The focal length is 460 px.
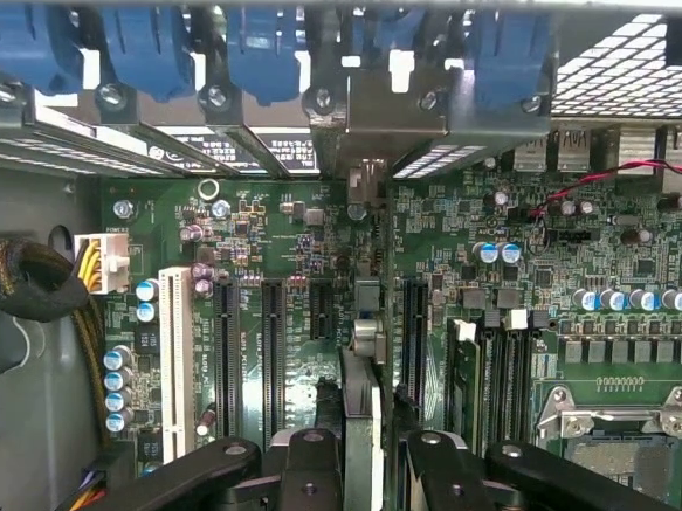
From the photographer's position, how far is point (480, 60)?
0.08 metres

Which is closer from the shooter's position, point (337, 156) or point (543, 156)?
point (337, 156)

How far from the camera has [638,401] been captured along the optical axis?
20.8 cm

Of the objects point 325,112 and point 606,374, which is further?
point 606,374

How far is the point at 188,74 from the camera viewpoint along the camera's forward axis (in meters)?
0.08

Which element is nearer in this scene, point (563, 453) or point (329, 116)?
point (329, 116)

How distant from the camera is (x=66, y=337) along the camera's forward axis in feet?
0.61

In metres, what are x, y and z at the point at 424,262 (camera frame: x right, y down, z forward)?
(0.036, 0.003, 0.202)

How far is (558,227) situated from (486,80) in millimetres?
141

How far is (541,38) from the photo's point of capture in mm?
74

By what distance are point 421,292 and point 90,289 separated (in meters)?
0.13

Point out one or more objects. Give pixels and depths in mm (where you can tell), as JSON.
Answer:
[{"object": "blue latches", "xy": [255, 43], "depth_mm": 76}, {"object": "green motherboard", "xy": [260, 223], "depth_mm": 199}, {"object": "silver processor socket", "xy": [624, 440], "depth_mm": 207}, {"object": "gpu", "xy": [364, 365]}]

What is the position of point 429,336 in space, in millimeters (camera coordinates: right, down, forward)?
(39, 36, 203)

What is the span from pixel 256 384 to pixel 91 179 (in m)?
0.11

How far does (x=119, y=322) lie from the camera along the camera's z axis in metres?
0.20

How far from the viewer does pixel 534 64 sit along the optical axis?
7.7 centimetres

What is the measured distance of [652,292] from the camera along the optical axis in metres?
0.20

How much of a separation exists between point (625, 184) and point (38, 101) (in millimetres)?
205
